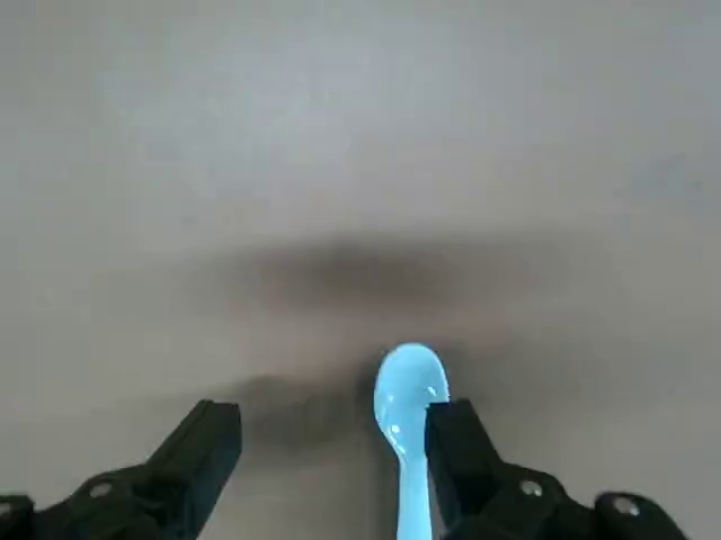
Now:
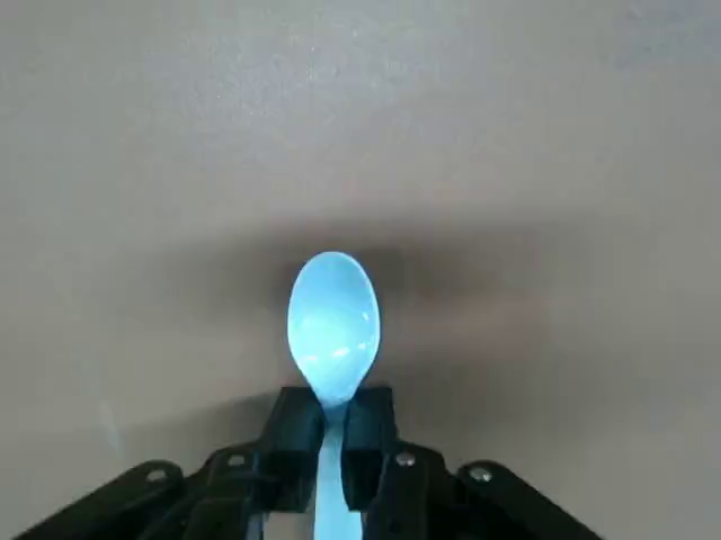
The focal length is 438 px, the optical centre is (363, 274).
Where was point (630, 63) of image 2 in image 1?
[637, 206]
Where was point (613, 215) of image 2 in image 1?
[622, 318]
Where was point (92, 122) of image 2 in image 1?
[214, 237]
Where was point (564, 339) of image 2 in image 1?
[581, 414]
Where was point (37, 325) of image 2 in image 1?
[153, 392]
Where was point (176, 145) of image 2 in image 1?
[279, 257]
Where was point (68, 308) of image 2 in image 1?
[179, 380]
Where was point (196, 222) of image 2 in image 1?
[290, 316]
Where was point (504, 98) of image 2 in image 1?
[539, 229]
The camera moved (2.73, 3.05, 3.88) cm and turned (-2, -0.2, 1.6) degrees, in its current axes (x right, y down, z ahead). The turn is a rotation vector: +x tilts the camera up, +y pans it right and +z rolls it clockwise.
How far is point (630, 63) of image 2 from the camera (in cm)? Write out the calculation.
Match in image 1: (637, 206)
Lens distortion: small
With the camera's turn undone = (637, 206) rotated by (2, 0.2, -1.6) degrees = (639, 182)
Disparity in y = 182 - 63 = 119 px
Pixels from centre = 182 - 274 = -92 px
Depth = (focal length * move down - pixels from centre * move ahead) / disparity = (438 * 3.05 - (-92) * 3.88) / 119 = (1335.9 - (-356.96)) / 119 = 1692.86 / 119 = 14.2 cm
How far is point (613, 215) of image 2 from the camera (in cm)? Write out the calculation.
Match in image 1: (622, 318)
Lens distortion: small
With the camera's turn undone = (622, 318) rotated by (2, 0.2, -1.6) degrees = (624, 295)
Disparity in y = 295 - 215 = 80 px
Pixels from centre = 295 - 274 = 21 px
Depth = (focal length * move down - pixels from centre * move ahead) / disparity = (438 * 3.05 - 21 * 3.88) / 80 = (1335.9 - 81.48) / 80 = 1254.42 / 80 = 15.7 cm
